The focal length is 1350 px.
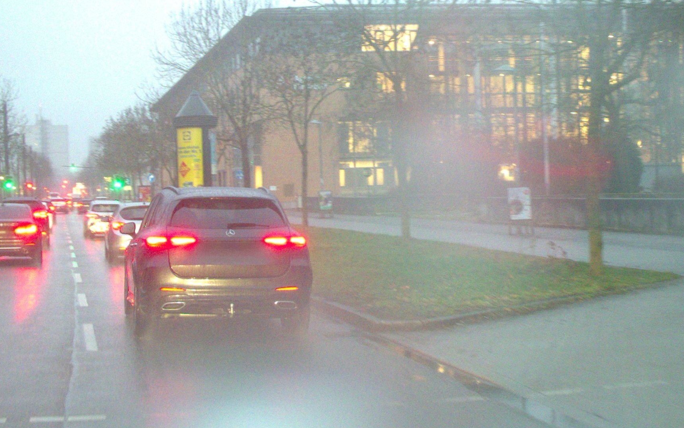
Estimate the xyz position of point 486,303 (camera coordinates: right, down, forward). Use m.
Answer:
(1.81, 1.11, 16.96)

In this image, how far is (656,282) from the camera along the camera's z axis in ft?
66.2

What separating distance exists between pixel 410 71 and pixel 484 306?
15935mm

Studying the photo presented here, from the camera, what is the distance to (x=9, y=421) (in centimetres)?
948

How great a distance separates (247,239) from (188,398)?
165 cm

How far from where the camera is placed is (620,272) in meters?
22.4

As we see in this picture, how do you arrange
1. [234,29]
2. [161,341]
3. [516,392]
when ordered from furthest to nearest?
[234,29] > [161,341] > [516,392]

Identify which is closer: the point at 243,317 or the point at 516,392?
the point at 516,392

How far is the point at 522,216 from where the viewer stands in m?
36.0

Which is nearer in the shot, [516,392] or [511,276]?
[516,392]

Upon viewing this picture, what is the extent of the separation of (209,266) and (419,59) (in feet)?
63.4

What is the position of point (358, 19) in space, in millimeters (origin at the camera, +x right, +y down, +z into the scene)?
(377, -4502, 31522)

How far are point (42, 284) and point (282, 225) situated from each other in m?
19.3

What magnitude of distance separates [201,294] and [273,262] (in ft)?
2.59

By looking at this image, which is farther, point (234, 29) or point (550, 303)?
point (234, 29)

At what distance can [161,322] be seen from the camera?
13.3 m

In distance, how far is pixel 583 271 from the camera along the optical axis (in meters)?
21.7

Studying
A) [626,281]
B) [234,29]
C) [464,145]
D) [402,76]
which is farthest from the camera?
[464,145]

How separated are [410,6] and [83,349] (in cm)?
2062

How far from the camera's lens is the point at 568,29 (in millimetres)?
22117

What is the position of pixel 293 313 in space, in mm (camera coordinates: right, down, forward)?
(-483, 988, 13528)

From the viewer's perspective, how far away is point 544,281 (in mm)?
20023

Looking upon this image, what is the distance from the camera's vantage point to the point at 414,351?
44.6 ft
